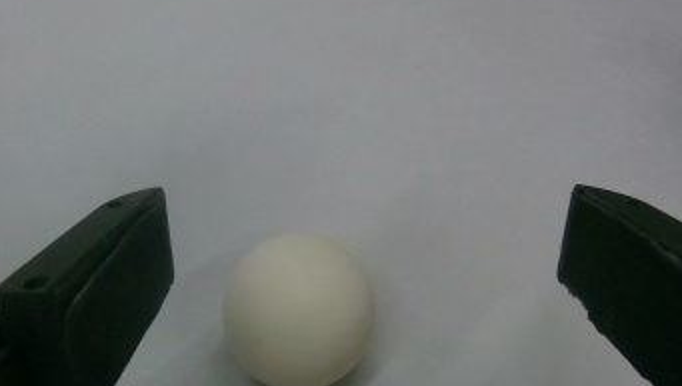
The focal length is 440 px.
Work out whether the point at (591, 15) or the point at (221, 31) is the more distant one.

For the point at (591, 15) versus the point at (221, 31), the deeper object is the point at (591, 15).

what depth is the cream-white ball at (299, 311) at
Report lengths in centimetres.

The distance from the camera to the cream-white ball at (299, 311) comes out to 10.2 centimetres.

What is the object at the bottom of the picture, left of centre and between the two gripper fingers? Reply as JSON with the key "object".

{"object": "ball"}

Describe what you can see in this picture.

A smooth, pale ball rests on a plain light grey surface between the two dark fingers of an open gripper.

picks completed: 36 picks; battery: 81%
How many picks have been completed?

36 picks

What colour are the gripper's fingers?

Very dark green, almost black

